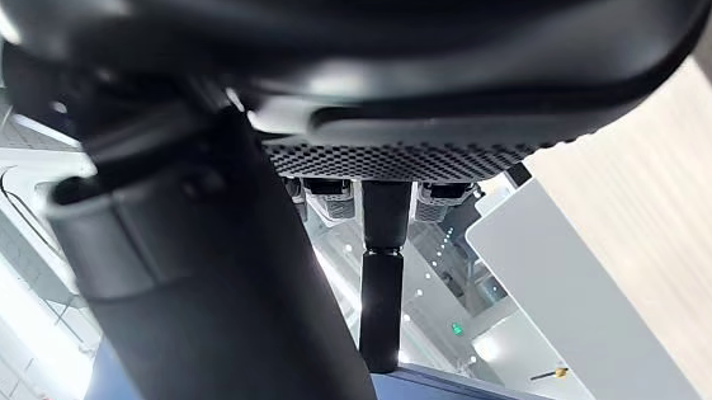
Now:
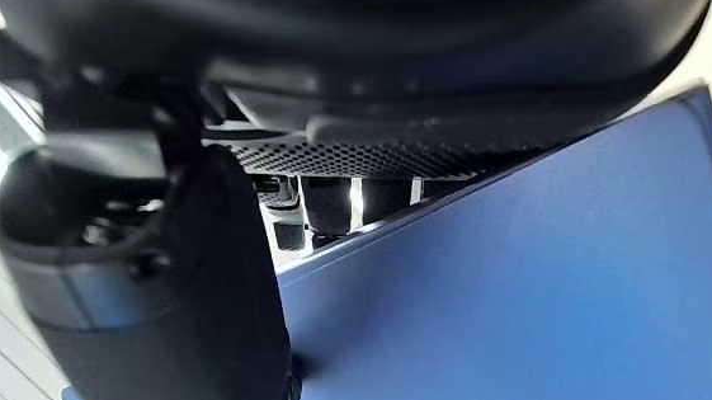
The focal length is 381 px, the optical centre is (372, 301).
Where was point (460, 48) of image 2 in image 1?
on the gripper
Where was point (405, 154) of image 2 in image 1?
on the gripper
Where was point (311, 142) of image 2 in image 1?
on the gripper
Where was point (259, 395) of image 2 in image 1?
on the gripper
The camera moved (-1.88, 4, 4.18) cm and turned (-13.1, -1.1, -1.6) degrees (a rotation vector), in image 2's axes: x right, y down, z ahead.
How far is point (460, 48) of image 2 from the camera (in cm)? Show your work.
Same point in image 1: it moves with the camera, so can't triangulate
Depth by eye ≈ 4.3 cm
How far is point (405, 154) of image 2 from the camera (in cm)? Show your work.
Same point in image 1: it moves with the camera, so can't triangulate
Depth by eye ≈ 6.2 cm
